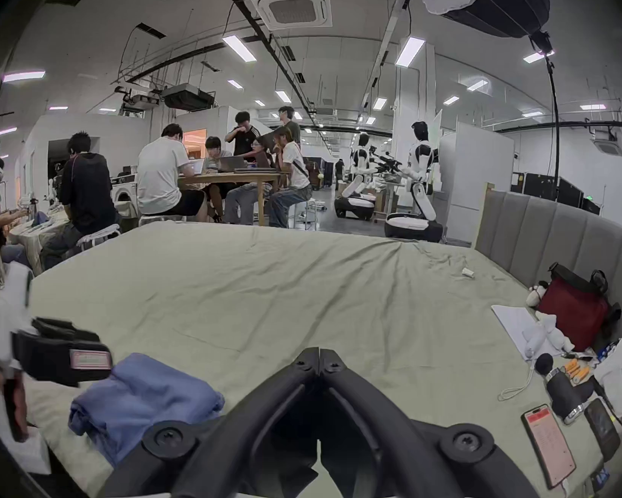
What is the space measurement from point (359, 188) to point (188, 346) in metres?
3.892

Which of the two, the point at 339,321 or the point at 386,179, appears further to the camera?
the point at 386,179

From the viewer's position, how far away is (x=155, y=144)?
4.482 ft

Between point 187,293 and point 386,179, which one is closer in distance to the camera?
point 187,293

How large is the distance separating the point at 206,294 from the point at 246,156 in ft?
7.244

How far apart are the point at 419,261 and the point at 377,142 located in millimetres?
7812

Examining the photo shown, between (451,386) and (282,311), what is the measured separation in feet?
1.191

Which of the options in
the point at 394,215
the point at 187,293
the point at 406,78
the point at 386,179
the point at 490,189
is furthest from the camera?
the point at 406,78

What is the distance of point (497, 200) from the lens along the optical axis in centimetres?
76.7

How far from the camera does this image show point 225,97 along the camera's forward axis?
620.6cm

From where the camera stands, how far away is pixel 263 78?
580.3 cm

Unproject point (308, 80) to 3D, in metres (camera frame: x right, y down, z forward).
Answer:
(-0.185, -6.441, 6.631)

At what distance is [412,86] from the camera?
4315 millimetres

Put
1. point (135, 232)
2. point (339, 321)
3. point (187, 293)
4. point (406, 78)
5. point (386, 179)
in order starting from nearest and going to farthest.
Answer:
point (339, 321)
point (187, 293)
point (135, 232)
point (386, 179)
point (406, 78)

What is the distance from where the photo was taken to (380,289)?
1.831 feet

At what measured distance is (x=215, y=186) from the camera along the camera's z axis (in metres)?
2.573

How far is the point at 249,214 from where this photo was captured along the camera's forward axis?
8.420 ft

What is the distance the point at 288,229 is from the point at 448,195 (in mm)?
2711

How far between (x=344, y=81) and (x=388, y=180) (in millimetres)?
5738

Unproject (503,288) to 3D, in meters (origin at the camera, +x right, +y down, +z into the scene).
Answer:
(0.674, 0.135, 0.543)

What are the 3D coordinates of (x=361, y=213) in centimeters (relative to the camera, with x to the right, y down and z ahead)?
(87.8, -62.1, 363.1)

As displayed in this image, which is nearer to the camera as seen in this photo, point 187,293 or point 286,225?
point 187,293

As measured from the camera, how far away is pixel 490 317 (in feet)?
1.352
